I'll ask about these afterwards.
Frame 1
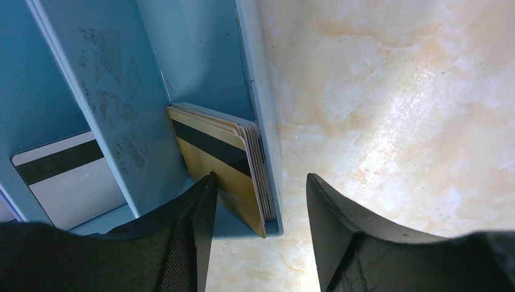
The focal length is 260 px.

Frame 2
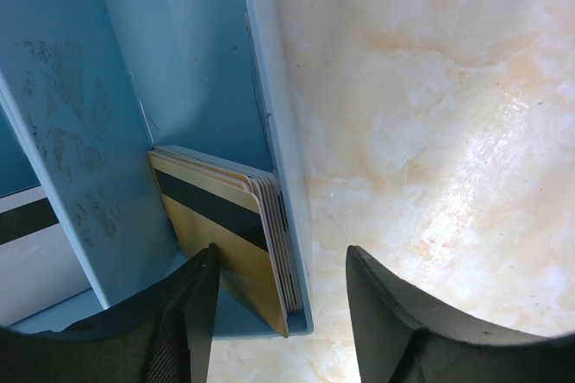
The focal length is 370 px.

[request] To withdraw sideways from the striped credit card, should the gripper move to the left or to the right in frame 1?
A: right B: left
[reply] A
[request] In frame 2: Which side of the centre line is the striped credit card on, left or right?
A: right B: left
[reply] B
